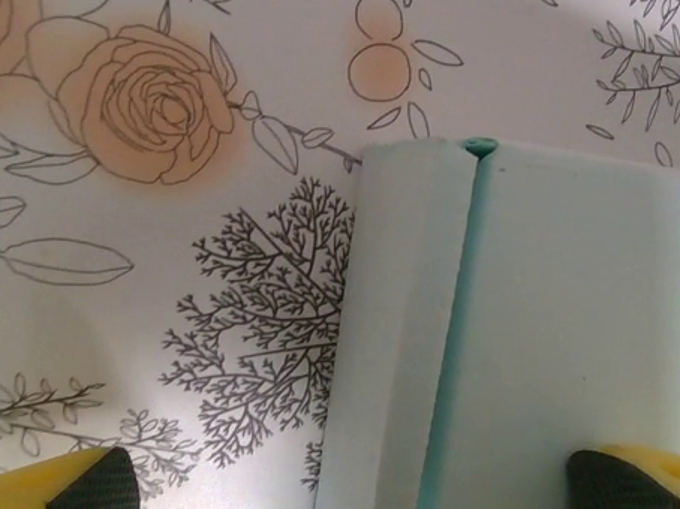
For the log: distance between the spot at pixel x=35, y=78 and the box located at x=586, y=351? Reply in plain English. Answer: The 3D distance between the spot at pixel x=35, y=78 and the box located at x=586, y=351 comes to 102 millimeters.
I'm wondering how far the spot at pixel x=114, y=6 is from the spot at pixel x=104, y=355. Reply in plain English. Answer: Taking depth into account, the spot at pixel x=104, y=355 and the spot at pixel x=114, y=6 are 61 millimeters apart.
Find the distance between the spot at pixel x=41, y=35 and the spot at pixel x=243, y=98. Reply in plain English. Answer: A straight line from the spot at pixel x=41, y=35 to the spot at pixel x=243, y=98 would be 34 millimeters long.
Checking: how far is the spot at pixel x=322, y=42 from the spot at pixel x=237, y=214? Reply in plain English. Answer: The spot at pixel x=322, y=42 and the spot at pixel x=237, y=214 sit about 36 millimeters from each other.
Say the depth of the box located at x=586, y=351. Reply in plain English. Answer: The distance between the lens and the box located at x=586, y=351 is 96 millimeters.
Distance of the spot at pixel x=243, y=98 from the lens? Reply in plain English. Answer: Seen from the camera, the spot at pixel x=243, y=98 lies at a depth of 106 millimeters.
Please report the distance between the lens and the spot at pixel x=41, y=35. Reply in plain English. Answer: The spot at pixel x=41, y=35 lies at roughly 96 millimeters from the camera.
